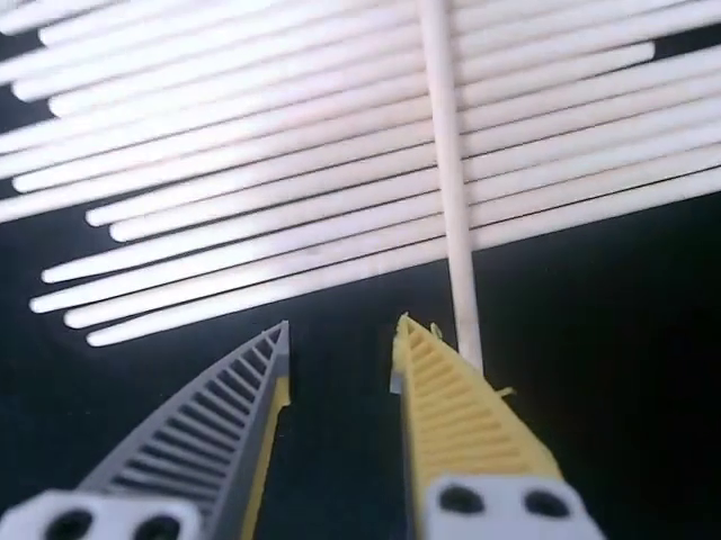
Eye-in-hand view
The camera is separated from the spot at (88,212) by 15.7cm.
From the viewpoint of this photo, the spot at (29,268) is 16.3cm away.
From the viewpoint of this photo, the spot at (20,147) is 15.5cm away.
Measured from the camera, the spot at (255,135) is 14.5cm away.
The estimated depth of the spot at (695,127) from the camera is 13.4cm.
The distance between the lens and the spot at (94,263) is 16.0cm.
